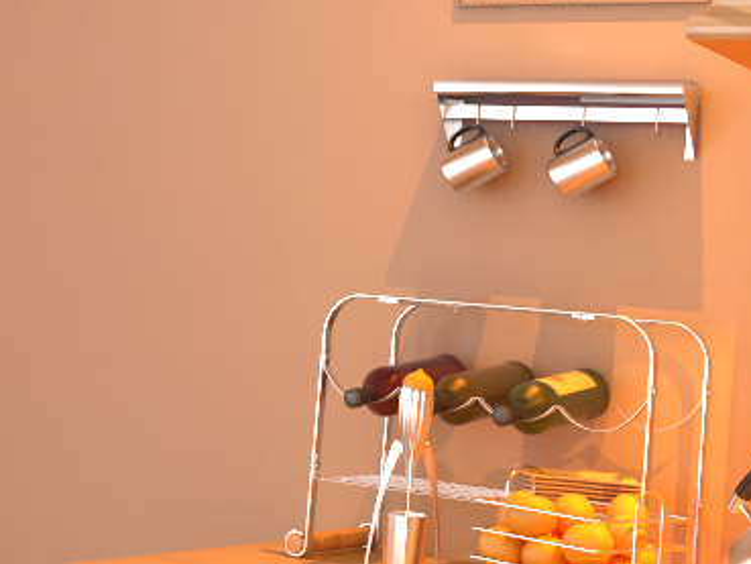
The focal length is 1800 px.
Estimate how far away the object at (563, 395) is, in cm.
249.8
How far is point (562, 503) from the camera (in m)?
2.45
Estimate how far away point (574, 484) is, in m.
2.45
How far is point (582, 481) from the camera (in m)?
2.45
